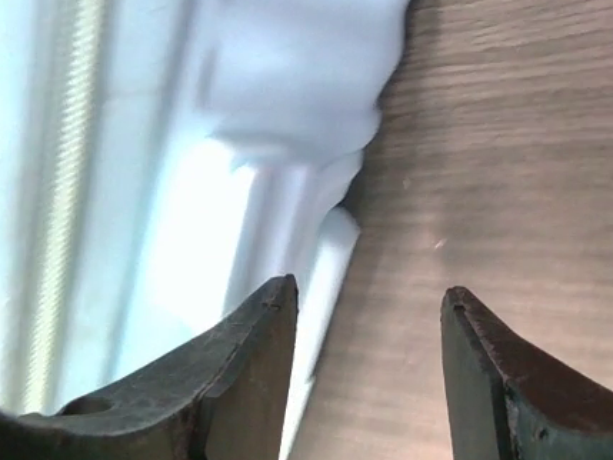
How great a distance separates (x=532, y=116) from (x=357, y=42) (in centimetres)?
6.0

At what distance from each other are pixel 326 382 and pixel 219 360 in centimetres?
16.8

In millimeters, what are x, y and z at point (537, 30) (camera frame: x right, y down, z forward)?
(71, -62, 183)

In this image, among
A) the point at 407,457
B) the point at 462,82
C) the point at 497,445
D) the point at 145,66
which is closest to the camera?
the point at 497,445

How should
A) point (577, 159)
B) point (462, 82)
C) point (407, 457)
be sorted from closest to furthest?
point (577, 159) → point (462, 82) → point (407, 457)

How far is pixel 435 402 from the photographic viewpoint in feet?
0.727

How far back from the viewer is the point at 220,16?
0.163 meters

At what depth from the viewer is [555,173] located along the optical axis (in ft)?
0.604

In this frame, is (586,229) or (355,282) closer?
(586,229)

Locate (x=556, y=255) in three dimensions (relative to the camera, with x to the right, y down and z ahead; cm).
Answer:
(7.9, 0.8, 18.6)

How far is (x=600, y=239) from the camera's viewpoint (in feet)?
0.580

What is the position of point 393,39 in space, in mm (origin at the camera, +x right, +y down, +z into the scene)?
(29, -63, 201)

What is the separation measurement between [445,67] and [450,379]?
4.88 inches

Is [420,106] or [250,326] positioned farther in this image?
[420,106]

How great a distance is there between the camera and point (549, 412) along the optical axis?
0.224 ft

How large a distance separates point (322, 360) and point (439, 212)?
0.276 feet

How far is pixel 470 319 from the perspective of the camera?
4.35 inches

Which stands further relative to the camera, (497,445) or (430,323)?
(430,323)

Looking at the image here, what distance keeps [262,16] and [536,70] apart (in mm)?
85

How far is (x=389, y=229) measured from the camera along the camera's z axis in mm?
227

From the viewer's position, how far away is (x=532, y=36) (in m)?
0.184

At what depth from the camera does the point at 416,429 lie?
0.229m
